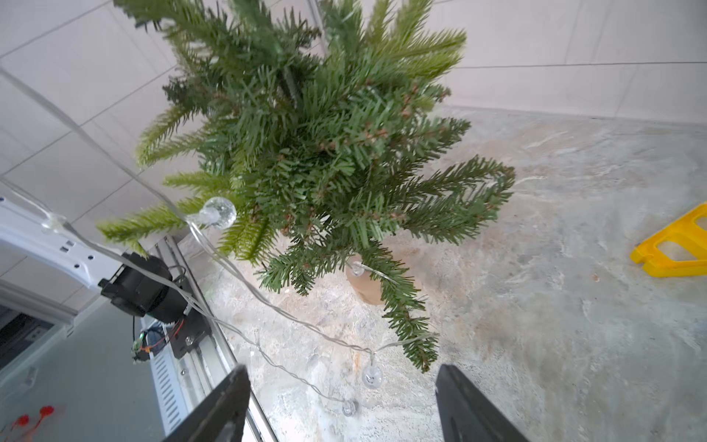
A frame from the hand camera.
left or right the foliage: Left
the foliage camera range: 16.8 centimeters
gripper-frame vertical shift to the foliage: Up 6.4 centimeters
